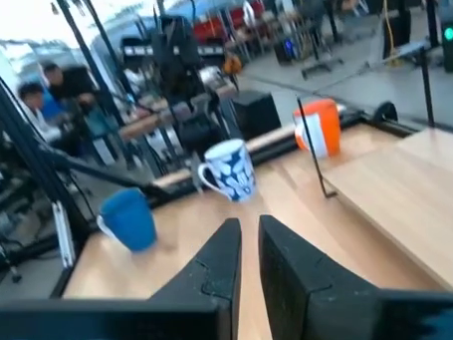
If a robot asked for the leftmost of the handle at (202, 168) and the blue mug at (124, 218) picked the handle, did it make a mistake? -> yes
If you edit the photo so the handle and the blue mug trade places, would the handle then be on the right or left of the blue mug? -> left
